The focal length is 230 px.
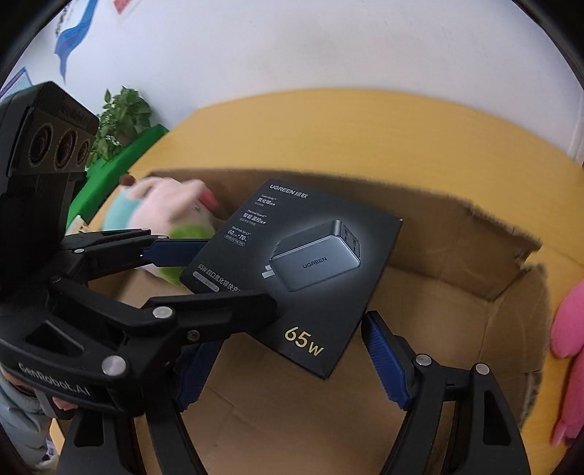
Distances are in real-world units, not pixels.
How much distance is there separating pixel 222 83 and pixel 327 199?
2.492ft

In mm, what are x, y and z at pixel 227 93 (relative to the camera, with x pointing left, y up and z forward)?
(228, 565, 623)

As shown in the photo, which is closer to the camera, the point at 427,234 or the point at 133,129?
the point at 427,234

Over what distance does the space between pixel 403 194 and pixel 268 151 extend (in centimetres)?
26.5

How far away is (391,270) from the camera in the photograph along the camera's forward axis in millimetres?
172

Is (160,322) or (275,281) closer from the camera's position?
(160,322)

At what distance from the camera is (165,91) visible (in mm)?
683

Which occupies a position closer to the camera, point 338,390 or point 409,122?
point 338,390

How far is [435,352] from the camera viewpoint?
0.127 m

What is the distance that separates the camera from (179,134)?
580mm

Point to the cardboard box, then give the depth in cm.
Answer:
[456,292], 14.4 cm

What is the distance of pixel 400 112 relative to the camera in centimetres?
32.4

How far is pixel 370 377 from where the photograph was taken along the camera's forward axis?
134 millimetres

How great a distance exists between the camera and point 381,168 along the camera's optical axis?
249 mm

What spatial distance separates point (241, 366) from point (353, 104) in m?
0.483

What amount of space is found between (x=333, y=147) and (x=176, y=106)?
0.901 meters

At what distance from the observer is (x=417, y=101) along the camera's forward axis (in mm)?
345

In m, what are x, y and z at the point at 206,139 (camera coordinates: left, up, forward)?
(0.203, 0.271, 0.456)
